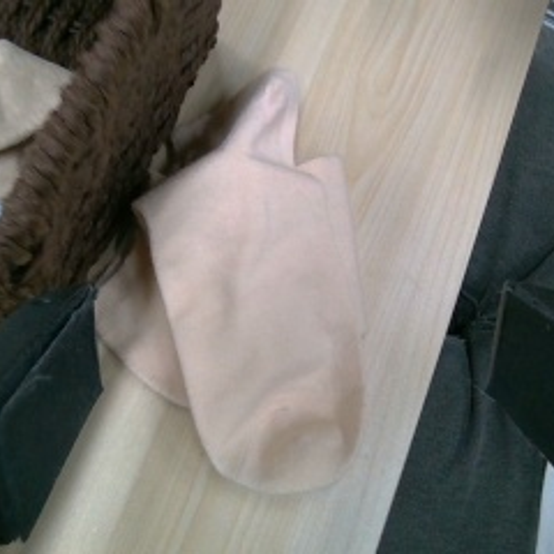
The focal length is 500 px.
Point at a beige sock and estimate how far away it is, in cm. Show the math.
Pixel: (231, 301)
Opposite edges: (166, 393), (352, 231)
Apparent size = sqrt((352 - 166)^2 + (393 - 231)^2) = 247 px
Real size ≈ 10.7 cm
Distance from the camera = focal length * real size / apparent size = 500 * 10.7 / 247 = 21.7 cm
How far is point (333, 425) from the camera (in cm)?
21.4
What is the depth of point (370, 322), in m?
0.232
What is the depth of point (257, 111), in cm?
19.8
